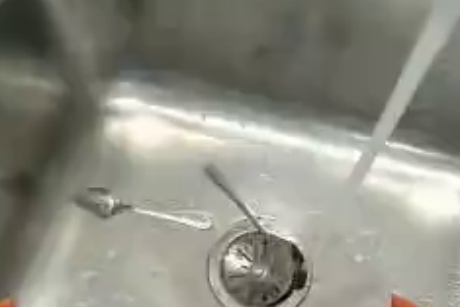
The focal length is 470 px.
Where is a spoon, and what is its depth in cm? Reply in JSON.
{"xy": [96, 202], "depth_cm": 53.3}
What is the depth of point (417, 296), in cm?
49.1
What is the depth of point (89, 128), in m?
0.55
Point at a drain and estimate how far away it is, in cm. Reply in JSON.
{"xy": [257, 270], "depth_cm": 51.4}
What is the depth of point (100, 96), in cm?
54.7
